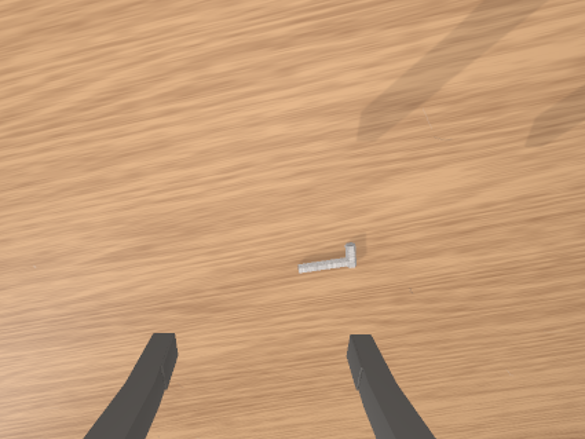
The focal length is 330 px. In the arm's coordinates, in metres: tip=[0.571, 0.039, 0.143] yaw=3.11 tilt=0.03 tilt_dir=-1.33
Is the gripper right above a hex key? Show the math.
Hex key: at (333, 263)
Where the gripper would land: (264, 271)
Offset right in the picture ≈ 0.040 m
Offset up in the picture ≈ 0.008 m
Picture right, in the arm's axes = (cos(yaw), sin(yaw)) = (cos(3.11), sin(3.11)) = (-1.000, 0.032)
Picture up, in the arm's axes = (-sin(yaw), cos(yaw)) = (-0.032, -1.000)
Move = offset right · picture right + offset up · picture up = 0.040 · (-1.000, 0.032) + 0.008 · (-0.032, -1.000) = (-0.040, -0.007) m
Target = tip + move = (0.571, 0.039) + (-0.040, -0.007) = (0.531, 0.032) m
Length of the move = √((-0.040)² + (-0.007)²) = 0.041 m
Lined up (within 0.02 m)? 0.041 ≥ 0.02, so no
